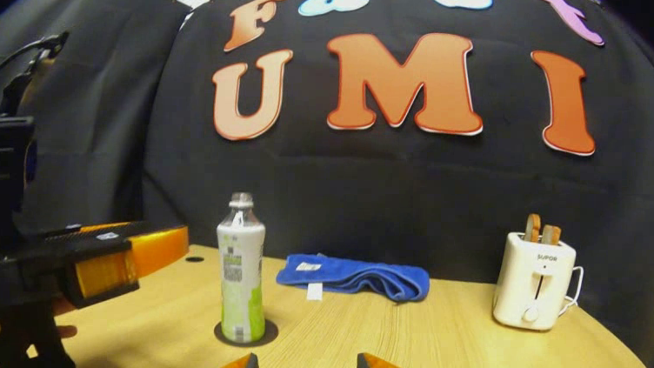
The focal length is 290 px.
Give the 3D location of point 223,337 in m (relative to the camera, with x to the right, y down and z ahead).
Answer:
(-0.136, 0.223, 0.290)

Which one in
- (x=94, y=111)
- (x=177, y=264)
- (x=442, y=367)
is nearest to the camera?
(x=442, y=367)

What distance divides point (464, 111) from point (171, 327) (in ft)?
2.299

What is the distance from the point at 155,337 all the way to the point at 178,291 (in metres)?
0.184

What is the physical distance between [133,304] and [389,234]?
549 mm

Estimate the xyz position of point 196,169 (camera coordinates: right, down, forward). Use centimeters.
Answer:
(-40.7, -6.8, 81.0)

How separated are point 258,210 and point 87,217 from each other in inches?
24.36

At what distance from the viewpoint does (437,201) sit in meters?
0.559

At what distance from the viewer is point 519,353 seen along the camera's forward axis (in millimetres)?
233

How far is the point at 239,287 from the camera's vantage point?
284mm

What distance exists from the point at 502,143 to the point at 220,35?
0.964 meters

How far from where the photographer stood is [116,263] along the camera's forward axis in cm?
12.9

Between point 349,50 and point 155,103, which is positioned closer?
point 349,50

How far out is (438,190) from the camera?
1.828 ft

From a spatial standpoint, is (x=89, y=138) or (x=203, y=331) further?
(x=89, y=138)

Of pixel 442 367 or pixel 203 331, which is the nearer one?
pixel 442 367

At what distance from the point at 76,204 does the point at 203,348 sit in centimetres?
84.8

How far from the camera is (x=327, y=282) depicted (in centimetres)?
51.2

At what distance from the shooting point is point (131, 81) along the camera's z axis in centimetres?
79.6

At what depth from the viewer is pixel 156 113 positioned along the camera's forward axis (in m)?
0.906

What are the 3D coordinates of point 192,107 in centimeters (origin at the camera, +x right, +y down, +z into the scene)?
(-44.1, -31.7, 83.5)

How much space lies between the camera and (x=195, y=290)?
1.482ft

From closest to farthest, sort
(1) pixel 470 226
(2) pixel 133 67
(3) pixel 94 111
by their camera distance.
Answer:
(1) pixel 470 226
(3) pixel 94 111
(2) pixel 133 67
